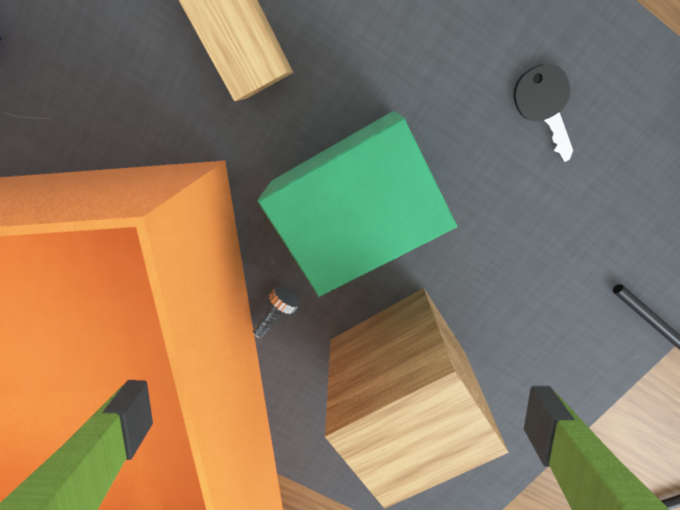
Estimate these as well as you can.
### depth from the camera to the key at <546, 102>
0.187 m

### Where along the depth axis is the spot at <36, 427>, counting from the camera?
0.252 m

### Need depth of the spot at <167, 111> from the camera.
0.193 m

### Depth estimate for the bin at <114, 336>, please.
0.230 m

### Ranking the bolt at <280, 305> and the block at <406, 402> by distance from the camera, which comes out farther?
the bolt

